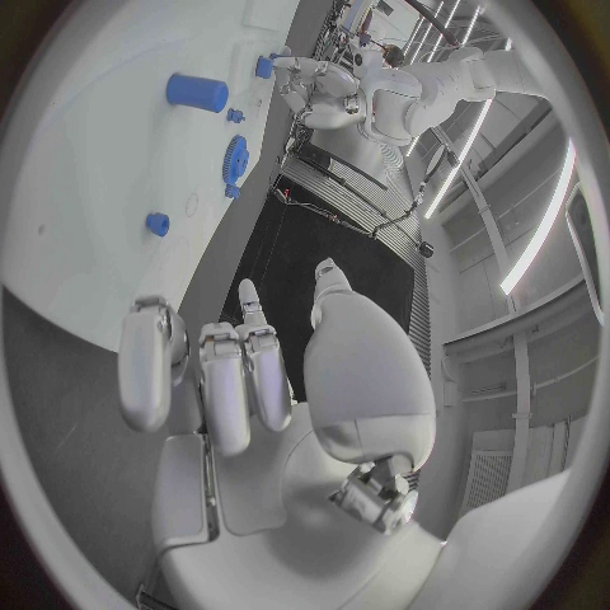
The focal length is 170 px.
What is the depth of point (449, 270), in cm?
203.5
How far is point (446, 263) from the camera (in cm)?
205.3
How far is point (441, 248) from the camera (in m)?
2.104
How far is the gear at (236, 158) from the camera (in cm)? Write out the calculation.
Physical size: about 5.9 cm
Opposite edges: (230, 183), (242, 136)
Size in pixels = sqrt((242 - 230)^2 + (183 - 136)^2) = 49 px
Depth = focal length * physical size / size in pixels = 170 * 5.9 / 49 = 20.5 cm
